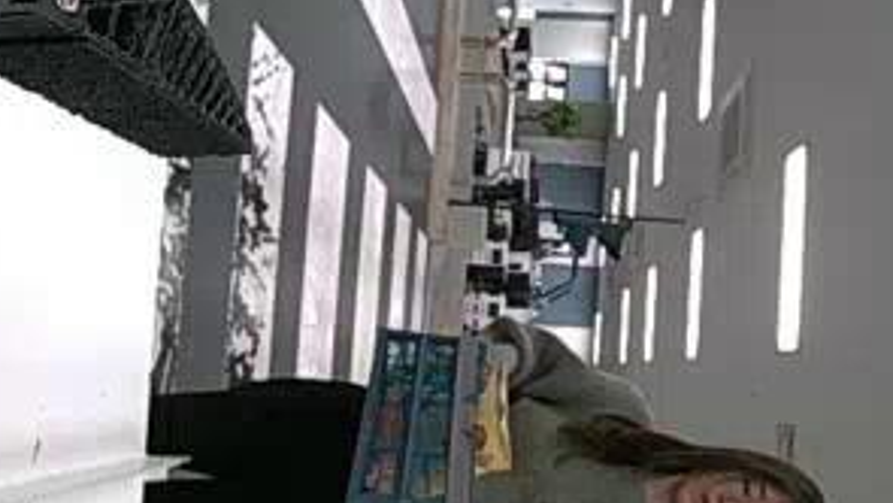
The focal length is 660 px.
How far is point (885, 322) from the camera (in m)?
3.00
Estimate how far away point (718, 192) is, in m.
5.92
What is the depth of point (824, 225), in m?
3.69
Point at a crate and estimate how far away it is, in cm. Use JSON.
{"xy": [413, 462], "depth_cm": 89.3}
